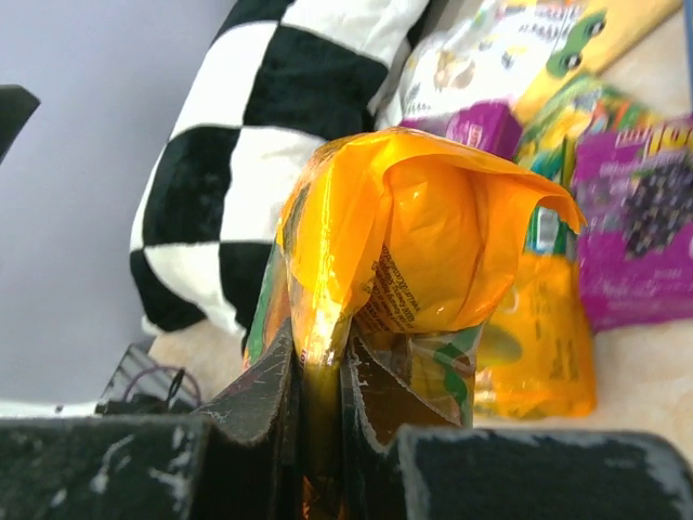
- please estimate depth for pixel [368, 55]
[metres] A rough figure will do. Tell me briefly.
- From where the picture was taken, pixel [368, 55] is about 0.60 m away.
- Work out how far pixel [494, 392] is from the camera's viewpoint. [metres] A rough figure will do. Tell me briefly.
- The distance between the lens and pixel [494, 392] is 0.37 m.
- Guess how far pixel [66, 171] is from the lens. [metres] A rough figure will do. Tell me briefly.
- From where the picture was taken, pixel [66, 171] is about 0.70 m away.
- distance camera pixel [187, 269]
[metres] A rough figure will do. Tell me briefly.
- The z-distance from the camera to pixel [187, 269] is 0.54 m.
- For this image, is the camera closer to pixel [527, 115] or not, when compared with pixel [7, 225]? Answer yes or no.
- Yes
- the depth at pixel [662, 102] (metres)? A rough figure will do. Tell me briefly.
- The range from the camera to pixel [662, 102] is 0.45 m.
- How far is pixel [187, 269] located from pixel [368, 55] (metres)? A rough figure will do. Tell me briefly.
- distance from pixel [187, 269] to pixel [368, 55] is roughly 0.35 m
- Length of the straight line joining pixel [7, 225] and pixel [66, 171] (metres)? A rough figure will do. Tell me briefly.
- A string stretched from pixel [7, 225] to pixel [66, 171] would measure 0.11 m.
